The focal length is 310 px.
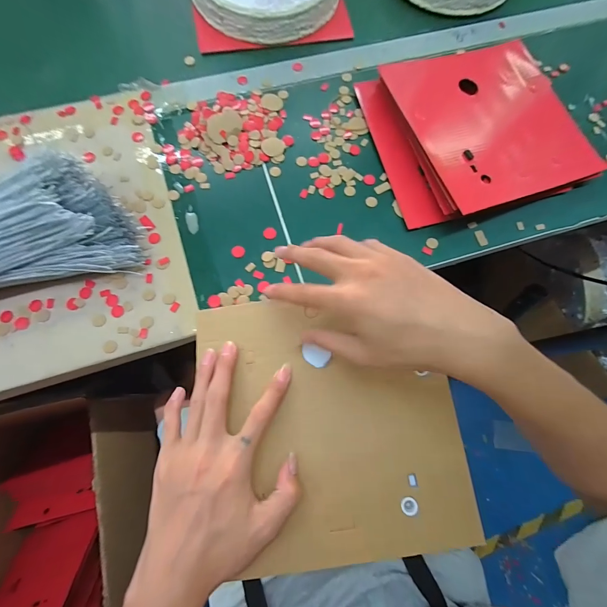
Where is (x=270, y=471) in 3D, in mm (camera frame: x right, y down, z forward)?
(-27, 137, 245)

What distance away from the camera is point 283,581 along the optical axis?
38.7cm

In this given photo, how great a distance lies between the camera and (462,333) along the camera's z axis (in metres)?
0.185

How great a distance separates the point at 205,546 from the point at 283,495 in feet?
0.196

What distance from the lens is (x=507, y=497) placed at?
0.933 m

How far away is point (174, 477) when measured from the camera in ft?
0.737

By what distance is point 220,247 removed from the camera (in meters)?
0.367

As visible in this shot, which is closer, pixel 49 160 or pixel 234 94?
pixel 49 160

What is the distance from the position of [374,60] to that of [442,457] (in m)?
0.502

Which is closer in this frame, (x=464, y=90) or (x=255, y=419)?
(x=255, y=419)

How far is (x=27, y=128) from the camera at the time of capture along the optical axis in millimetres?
408

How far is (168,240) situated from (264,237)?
0.110 m

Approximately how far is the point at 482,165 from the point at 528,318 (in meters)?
0.714

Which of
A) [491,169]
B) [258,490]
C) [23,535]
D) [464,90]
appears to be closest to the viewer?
[258,490]

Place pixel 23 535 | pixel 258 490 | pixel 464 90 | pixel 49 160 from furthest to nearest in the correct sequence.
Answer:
pixel 23 535, pixel 464 90, pixel 49 160, pixel 258 490

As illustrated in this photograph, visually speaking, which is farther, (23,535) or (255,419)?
(23,535)

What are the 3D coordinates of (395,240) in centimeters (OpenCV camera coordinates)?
(11.1, -7.5, 38.0)

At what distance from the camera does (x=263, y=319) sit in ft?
0.961

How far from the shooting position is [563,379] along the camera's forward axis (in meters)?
0.208

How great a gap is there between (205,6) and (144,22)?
0.144m

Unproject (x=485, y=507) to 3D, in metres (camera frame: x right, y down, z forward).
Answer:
(0.582, 0.657, 0.957)

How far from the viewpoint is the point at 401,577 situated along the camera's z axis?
0.345 metres

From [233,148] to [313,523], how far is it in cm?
41.1
